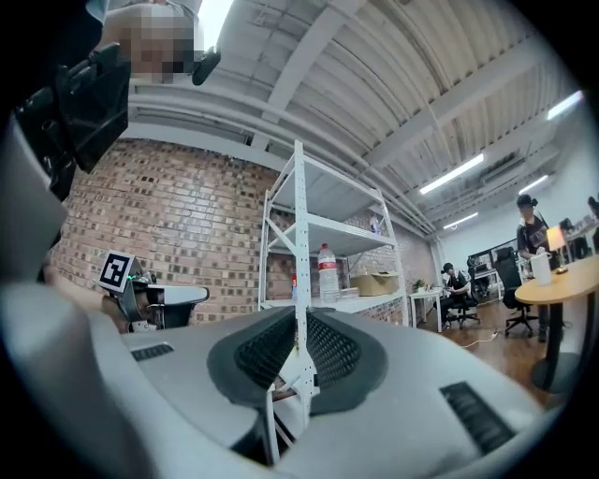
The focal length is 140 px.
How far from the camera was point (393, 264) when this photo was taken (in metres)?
2.207

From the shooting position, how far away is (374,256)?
194.7cm

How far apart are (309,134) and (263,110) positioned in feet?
1.880

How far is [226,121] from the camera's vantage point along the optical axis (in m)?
1.072

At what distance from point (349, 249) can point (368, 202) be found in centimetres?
49.4

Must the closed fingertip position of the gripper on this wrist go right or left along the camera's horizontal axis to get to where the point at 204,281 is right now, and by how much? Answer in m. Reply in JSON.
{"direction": "left", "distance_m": 0.659}

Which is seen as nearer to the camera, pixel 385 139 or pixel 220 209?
pixel 220 209

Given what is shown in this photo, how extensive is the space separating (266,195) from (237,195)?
0.265 metres

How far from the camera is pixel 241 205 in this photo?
3.841 feet

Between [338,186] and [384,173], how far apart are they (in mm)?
1865

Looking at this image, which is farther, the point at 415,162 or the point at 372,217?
the point at 415,162

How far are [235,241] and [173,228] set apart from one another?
1.592 ft

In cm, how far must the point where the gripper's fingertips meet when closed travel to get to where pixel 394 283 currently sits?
98.9

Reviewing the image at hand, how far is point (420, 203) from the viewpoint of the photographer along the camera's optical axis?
282.8 cm

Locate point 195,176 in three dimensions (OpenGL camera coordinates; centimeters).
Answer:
(-92.8, 54.2, -102.2)

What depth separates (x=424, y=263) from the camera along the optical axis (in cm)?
334.7

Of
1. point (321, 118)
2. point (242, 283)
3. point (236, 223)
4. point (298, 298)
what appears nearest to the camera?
point (298, 298)

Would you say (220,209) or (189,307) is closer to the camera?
(189,307)

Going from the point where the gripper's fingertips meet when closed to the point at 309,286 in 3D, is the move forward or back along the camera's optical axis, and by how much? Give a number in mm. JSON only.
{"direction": "forward", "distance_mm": 424}

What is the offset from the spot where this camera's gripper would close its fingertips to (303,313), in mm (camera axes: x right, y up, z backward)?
(20, -228, -375)

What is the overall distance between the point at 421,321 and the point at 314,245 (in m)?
3.277

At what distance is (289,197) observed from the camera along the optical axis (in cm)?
121.4

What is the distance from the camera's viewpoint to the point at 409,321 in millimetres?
1950

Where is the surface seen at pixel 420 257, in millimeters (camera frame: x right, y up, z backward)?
(3418, -574, -3274)

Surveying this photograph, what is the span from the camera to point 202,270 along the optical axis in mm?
866

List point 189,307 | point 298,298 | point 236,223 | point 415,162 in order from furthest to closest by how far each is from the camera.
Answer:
point 415,162 > point 236,223 > point 298,298 > point 189,307

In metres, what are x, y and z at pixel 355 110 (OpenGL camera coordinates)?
(0.667, 1.538, -1.305)
